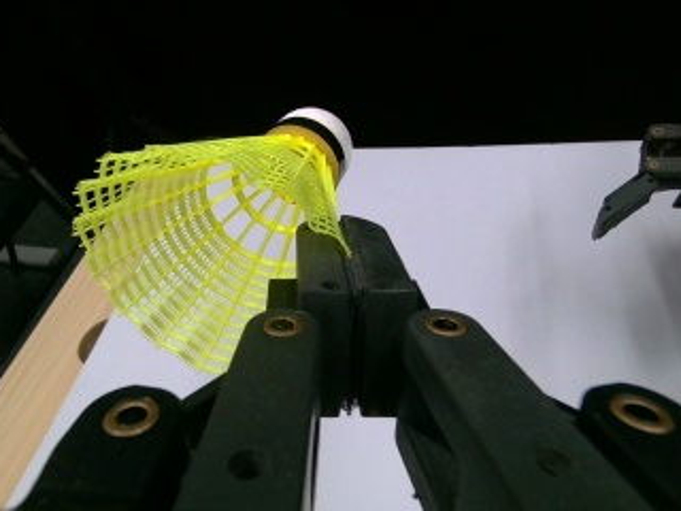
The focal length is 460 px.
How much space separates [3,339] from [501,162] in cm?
137.2

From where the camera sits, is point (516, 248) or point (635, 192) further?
point (516, 248)

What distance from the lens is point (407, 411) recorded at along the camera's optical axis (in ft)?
0.264

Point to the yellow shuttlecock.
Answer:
(207, 241)

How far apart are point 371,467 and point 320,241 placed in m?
0.227

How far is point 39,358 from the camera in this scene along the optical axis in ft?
1.330

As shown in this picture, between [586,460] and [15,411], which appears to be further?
[15,411]

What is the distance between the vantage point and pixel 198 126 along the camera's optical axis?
1306 millimetres

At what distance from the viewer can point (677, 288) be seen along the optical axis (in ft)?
1.136

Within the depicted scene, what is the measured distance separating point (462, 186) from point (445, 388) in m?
0.403

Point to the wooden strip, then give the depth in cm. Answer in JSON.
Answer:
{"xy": [15, 409], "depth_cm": 37.5}

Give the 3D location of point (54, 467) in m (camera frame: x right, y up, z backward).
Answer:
(-0.032, -0.024, -0.049)

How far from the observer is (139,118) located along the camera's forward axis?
4.375 ft

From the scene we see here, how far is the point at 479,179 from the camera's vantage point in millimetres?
445

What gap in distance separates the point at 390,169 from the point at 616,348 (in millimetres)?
252

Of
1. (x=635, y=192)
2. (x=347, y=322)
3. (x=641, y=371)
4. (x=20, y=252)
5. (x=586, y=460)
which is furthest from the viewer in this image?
(x=20, y=252)

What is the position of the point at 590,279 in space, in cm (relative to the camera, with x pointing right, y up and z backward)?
(18.7, -1.8, -36.0)

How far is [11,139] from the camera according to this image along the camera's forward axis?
1.058 meters

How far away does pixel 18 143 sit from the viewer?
1080 mm
